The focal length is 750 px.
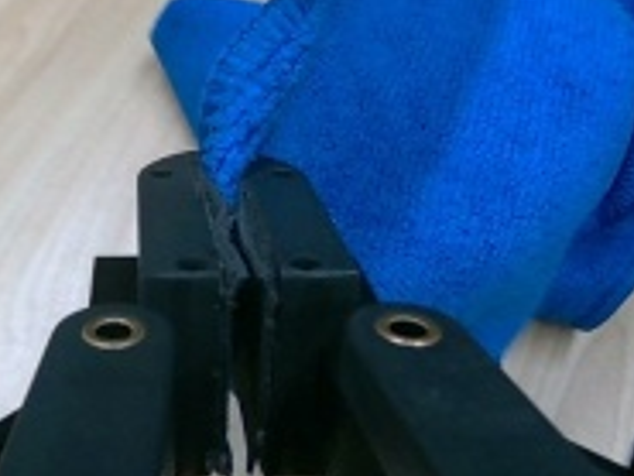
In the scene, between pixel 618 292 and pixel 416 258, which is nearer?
pixel 416 258

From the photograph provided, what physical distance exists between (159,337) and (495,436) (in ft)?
0.10

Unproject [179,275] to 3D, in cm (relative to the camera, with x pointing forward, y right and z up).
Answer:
(8.1, -1.5, -0.4)

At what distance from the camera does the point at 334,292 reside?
0.08 metres

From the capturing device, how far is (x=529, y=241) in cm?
17.4

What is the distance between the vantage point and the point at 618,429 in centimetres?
20.7

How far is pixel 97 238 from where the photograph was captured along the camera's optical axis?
23.0 centimetres

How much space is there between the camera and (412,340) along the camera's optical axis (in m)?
0.08

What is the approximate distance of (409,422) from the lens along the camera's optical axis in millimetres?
67

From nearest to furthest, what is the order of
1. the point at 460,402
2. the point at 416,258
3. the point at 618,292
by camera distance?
1. the point at 460,402
2. the point at 416,258
3. the point at 618,292

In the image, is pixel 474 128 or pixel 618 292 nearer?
pixel 474 128

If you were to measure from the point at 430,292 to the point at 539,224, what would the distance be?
32 millimetres

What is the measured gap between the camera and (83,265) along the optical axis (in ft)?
0.73

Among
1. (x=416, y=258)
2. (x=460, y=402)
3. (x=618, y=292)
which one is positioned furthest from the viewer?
(x=618, y=292)

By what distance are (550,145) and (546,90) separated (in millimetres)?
16

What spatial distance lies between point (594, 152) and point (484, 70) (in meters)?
0.03

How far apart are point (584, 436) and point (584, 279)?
4.1 cm

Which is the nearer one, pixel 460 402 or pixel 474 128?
pixel 460 402

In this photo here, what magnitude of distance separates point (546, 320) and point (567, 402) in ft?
0.08

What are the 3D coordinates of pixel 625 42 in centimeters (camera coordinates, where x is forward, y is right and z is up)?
(21.0, 7.7, 5.0)

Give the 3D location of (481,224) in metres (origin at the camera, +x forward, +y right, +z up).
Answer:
(0.170, 0.034, 0.003)

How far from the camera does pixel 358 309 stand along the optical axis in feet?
0.27

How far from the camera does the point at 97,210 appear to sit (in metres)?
0.24
